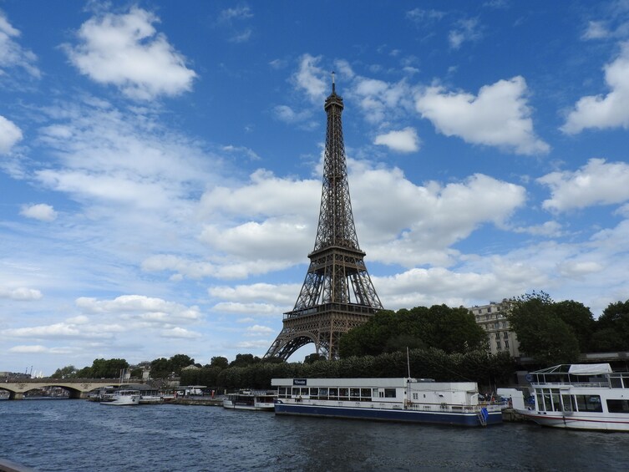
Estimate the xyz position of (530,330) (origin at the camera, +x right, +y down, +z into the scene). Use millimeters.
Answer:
(32743, 14286, 70688)

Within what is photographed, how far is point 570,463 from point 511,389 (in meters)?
31.7

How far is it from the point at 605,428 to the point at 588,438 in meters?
5.29

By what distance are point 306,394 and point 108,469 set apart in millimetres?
39644

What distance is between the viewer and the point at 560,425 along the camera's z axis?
151 feet

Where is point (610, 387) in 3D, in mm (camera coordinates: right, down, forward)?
(28886, 14769, 45625)

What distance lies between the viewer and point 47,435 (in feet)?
165

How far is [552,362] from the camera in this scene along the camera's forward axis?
6844 centimetres

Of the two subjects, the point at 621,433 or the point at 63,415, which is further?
the point at 63,415

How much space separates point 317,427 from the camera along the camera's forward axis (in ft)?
171

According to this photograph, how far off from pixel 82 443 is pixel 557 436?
1723 inches

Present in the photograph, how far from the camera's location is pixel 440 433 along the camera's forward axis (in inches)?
1762

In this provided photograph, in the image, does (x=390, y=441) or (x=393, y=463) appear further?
(x=390, y=441)

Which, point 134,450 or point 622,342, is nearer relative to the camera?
point 134,450

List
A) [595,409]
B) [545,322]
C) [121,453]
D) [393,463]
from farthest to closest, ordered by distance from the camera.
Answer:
[545,322]
[595,409]
[121,453]
[393,463]

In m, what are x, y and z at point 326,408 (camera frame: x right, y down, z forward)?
(1.57, 23.08, 62.66)

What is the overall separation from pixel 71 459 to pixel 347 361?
50.0 meters

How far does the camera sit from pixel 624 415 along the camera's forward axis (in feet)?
143

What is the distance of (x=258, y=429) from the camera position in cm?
5178

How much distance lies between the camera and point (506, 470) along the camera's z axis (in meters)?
28.6

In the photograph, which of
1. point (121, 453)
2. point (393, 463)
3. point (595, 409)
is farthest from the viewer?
point (595, 409)

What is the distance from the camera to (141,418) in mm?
70312

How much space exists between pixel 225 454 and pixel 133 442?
43.5 feet
